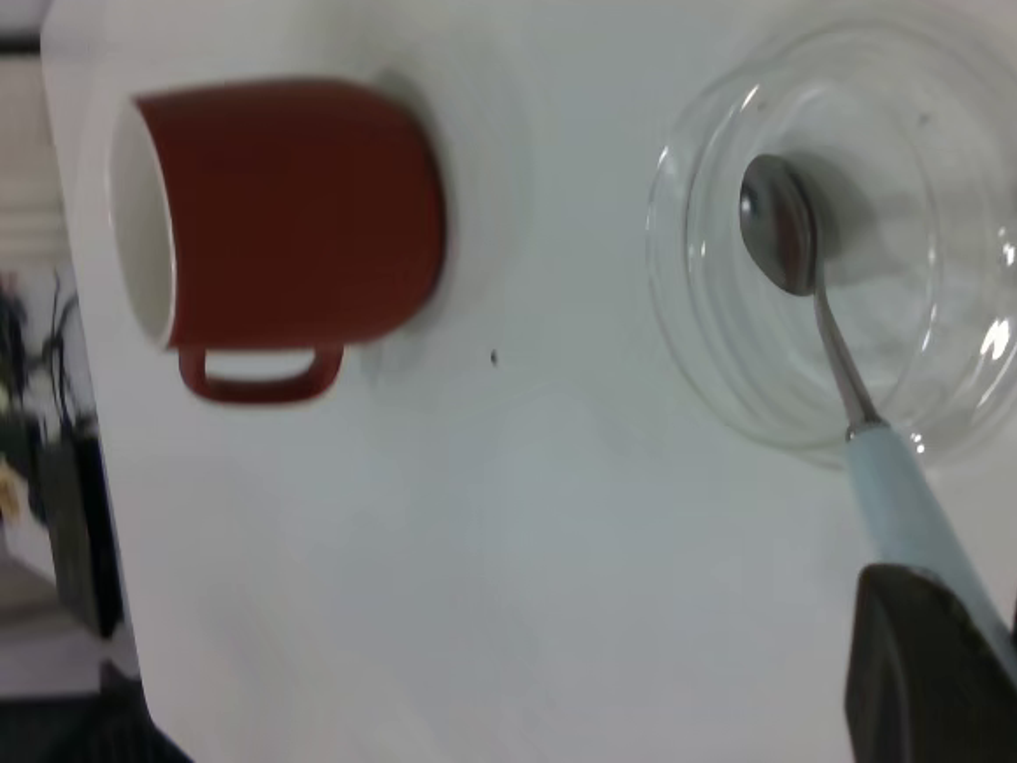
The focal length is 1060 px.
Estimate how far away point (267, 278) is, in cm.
31.8
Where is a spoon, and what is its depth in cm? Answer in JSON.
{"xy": [905, 521], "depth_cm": 13.2}
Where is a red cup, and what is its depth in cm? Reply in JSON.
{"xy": [277, 206], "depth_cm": 31.5}
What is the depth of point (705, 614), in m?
0.27
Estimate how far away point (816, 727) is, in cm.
24.4
